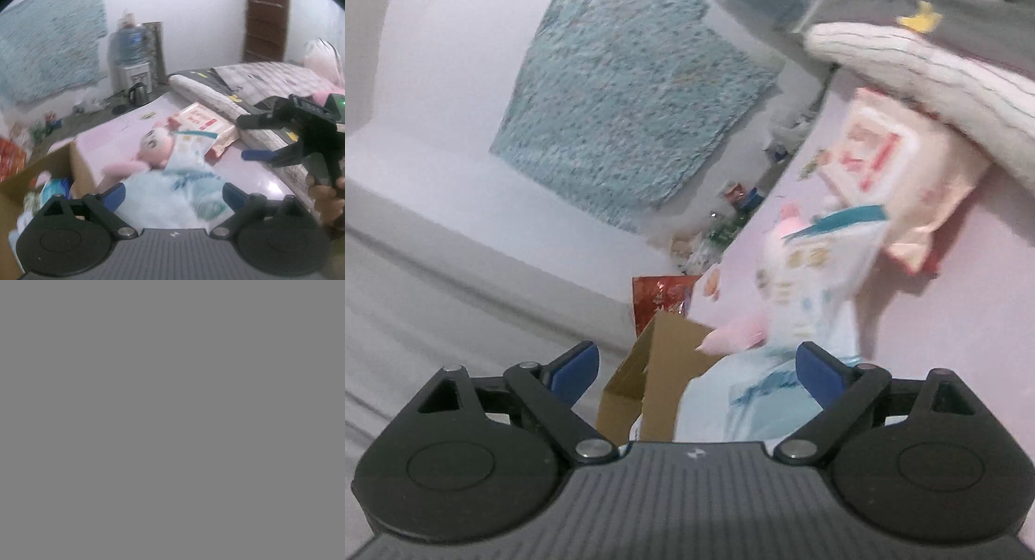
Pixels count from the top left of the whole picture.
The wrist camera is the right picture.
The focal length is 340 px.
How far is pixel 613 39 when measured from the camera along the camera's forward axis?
1.392 metres

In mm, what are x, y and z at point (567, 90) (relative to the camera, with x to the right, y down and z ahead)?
(-673, -1029, 1615)

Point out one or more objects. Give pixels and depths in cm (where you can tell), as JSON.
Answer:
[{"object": "plush", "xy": [738, 337]}, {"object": "red snack bag", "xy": [661, 298], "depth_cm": 176.8}]

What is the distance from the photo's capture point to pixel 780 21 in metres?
1.130

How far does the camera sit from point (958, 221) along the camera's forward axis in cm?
23.3

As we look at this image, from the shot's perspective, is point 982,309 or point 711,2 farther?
point 711,2

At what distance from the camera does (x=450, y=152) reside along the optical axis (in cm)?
180.6

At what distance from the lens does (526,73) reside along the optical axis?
1.545 metres

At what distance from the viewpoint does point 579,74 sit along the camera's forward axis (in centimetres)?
155.7

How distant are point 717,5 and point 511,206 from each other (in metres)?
1.594

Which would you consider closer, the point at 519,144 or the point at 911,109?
the point at 911,109

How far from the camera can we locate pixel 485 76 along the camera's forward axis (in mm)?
1545

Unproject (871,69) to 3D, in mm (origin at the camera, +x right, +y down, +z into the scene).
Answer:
(179, -206, 262)

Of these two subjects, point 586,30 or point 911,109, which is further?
point 586,30

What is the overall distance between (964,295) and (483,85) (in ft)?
7.599

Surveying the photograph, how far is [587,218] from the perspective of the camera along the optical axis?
2117 mm

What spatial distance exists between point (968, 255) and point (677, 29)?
5.447 ft

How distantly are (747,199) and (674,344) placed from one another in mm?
1565
